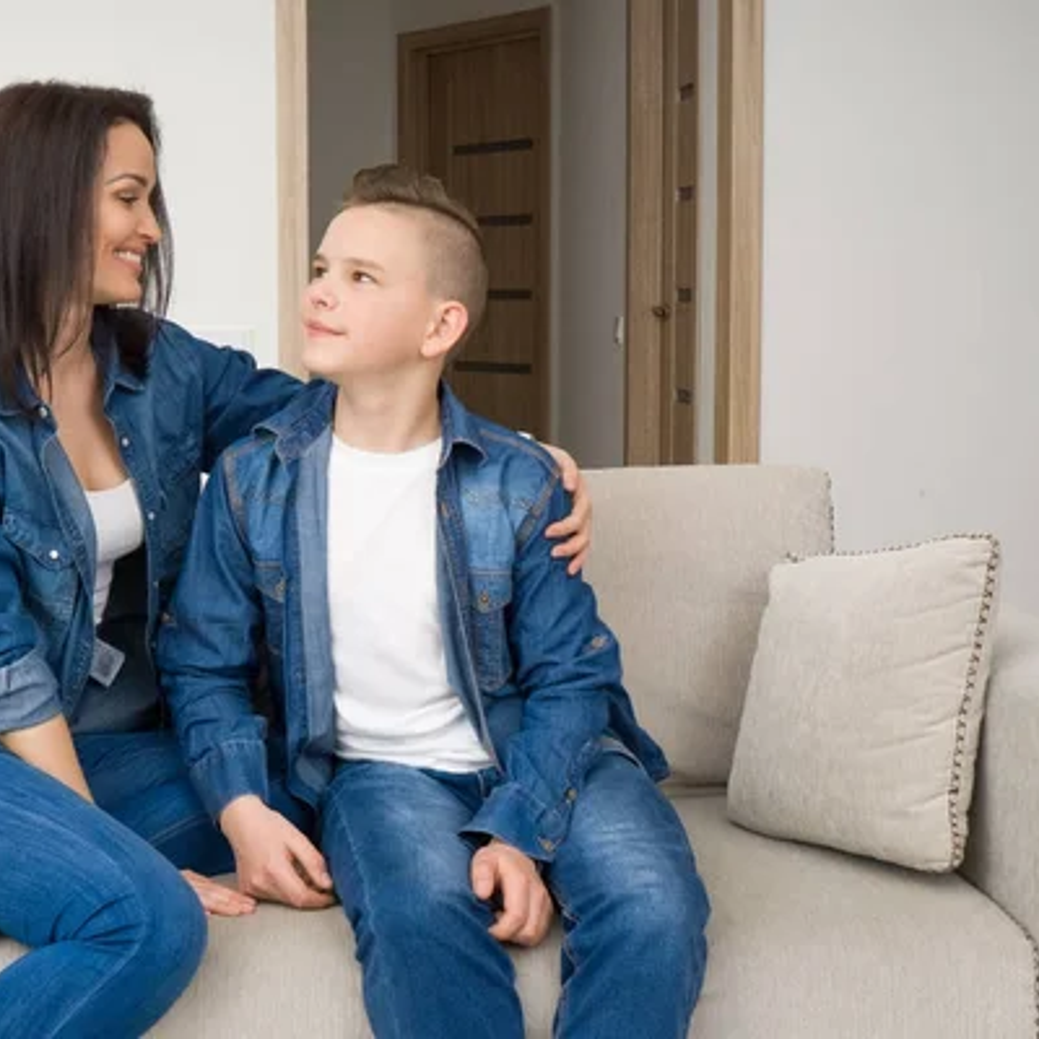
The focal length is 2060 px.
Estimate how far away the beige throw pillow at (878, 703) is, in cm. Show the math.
Endpoints: (918, 543), (918, 871)
Real span ≈ 34.0 cm
Span in pixels = 871 - 543 = 328 px
Depth = focal length * real span / span in pixels = 2060 * 34.0 / 328 = 213.5 cm
